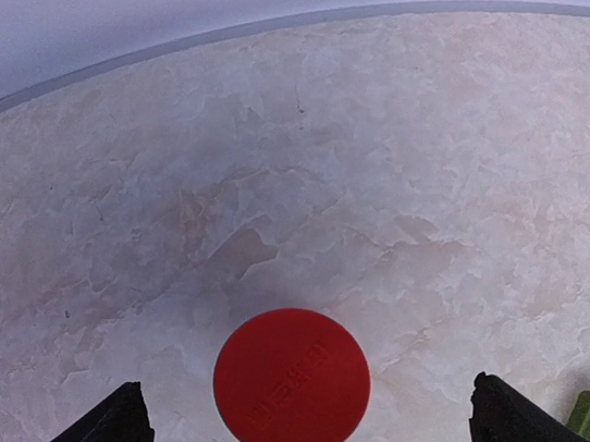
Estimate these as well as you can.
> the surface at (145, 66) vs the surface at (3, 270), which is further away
the surface at (145, 66)
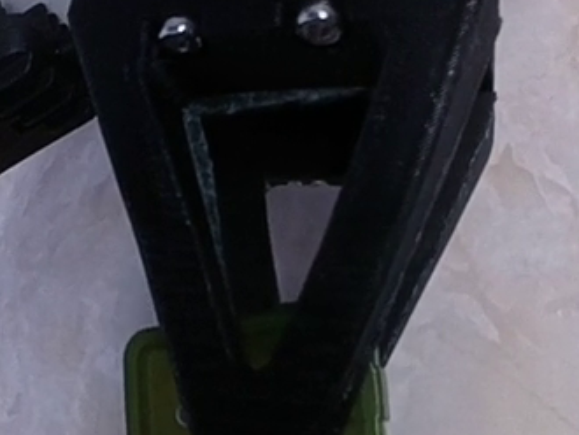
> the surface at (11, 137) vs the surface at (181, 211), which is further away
the surface at (11, 137)
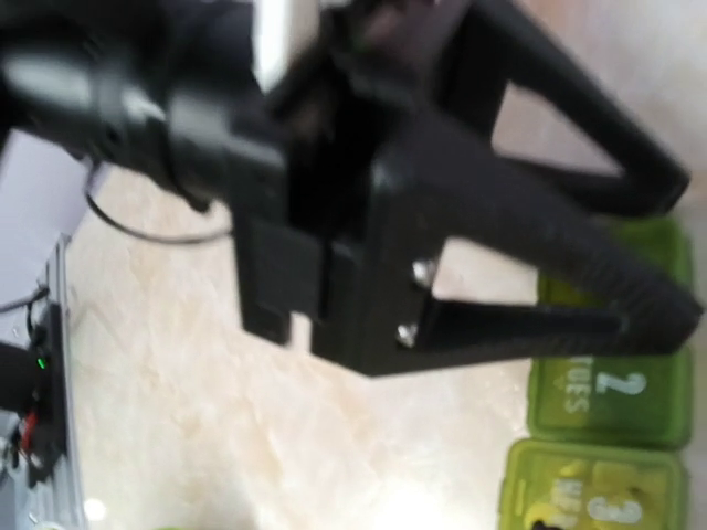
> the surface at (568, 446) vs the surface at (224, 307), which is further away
the surface at (224, 307)
